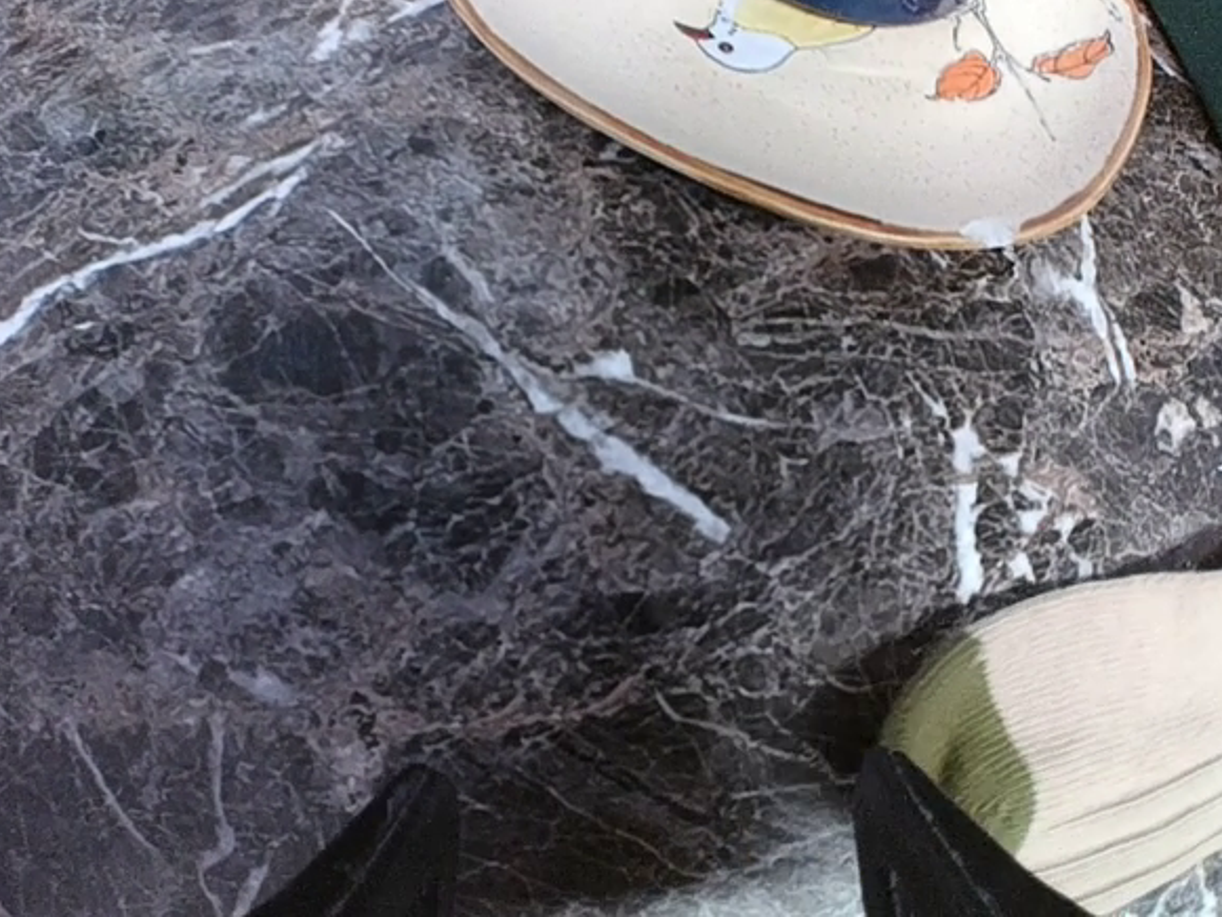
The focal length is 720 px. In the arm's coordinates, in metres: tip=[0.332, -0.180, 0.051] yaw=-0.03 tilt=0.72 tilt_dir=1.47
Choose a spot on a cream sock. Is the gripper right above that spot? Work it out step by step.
Cream sock: pixel (1124, 726)
Where the gripper would land: (641, 747)
Gap right in the picture ≈ 0.103 m
Gap up in the picture ≈ -0.007 m, after correcting for the viewing angle (in raw pixels, the point is above the landing spot)
Picture right, in the arm's axes = (cos(yaw), sin(yaw)) = (cos(-0.03), sin(-0.03)) = (1.000, -0.030)
Picture up, in the arm's axes = (-sin(yaw), cos(yaw)) = (0.030, 1.000)
Move = gap right · picture right + gap up · picture up = 0.103 · (1.000, -0.030) + (-0.007) · (0.030, 1.000) = (0.103, -0.010) m
Goal = tip + move = (0.332, -0.180) + (0.103, -0.010) = (0.435, -0.190) m
Distance to move = √(0.103² + (-0.010)²) = 0.103 m
Lined up (within 0.02 m)? 0.103 ≥ 0.02, so no
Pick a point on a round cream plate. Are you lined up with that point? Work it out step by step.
Round cream plate: pixel (968, 129)
Where the gripper would land: (641, 747)
Gap right in the picture ≈ 0.082 m
Gap up in the picture ≈ 0.137 m
Picture right, in the arm's axes = (cos(yaw), sin(yaw)) = (cos(-0.03), sin(-0.03)) = (1.000, -0.030)
Picture up, in the arm's axes = (-sin(yaw), cos(yaw)) = (0.030, 1.000)
Move = gap right · picture right + gap up · picture up = 0.082 · (1.000, -0.030) + 0.137 · (0.030, 1.000) = (0.086, 0.135) m
Goal = tip + move = (0.332, -0.180) + (0.086, 0.135) = (0.418, -0.045) m
Distance to move = √(0.086² + 0.135²) = 0.160 m
Lined up (within 0.02 m)? 0.160 ≥ 0.02, so no
